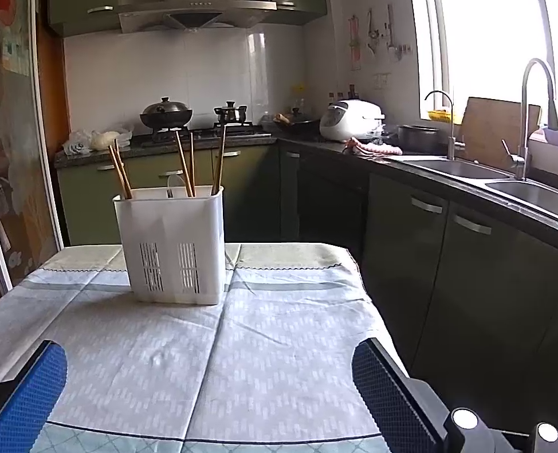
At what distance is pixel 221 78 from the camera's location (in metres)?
2.312

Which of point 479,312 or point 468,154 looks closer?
point 479,312

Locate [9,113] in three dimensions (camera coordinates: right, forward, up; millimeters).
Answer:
(-1038, 1051, 484)

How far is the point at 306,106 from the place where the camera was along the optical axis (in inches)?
98.16

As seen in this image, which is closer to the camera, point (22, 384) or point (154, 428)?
point (22, 384)

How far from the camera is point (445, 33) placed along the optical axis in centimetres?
147.1

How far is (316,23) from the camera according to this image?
2.212 m

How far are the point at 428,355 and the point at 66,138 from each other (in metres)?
2.297

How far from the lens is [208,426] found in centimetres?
27.8

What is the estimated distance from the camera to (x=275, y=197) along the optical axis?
212.5cm

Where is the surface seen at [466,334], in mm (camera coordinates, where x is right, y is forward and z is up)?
(537, 852, -280)

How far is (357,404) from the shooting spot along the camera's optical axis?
310 mm

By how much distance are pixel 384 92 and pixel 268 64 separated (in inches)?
37.83

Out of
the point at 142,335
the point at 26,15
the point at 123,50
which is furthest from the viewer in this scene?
the point at 123,50

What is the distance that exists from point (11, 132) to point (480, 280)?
5.511ft

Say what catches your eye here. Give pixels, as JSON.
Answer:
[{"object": "chopsticks", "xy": [185, 169]}]

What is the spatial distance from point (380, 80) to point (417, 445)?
207.9cm

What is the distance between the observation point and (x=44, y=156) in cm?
147.2
